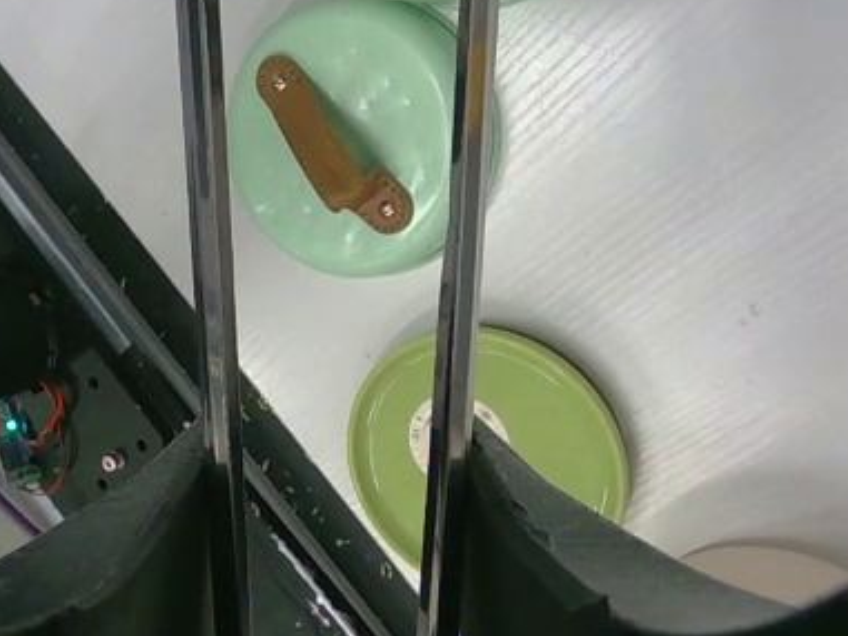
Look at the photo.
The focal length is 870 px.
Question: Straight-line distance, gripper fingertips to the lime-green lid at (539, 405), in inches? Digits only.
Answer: 7.6

